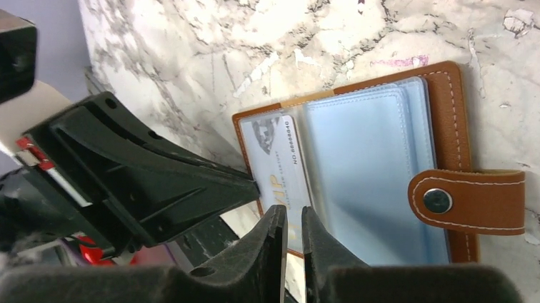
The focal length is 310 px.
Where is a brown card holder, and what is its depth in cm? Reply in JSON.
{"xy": [484, 192], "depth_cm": 10.3}
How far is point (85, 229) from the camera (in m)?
0.19
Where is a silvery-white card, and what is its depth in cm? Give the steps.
Location: (268, 130)
Endpoints: (265, 115), (293, 250)
Size in pixels = √((293 - 265)² + (250 - 115)²) = 138 px
Physical size ≈ 9.1 cm
Distance = focal length × physical size / size in pixels = 310 × 9.1 / 138 = 20.4 cm
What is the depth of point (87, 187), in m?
0.18
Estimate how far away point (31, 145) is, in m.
0.16
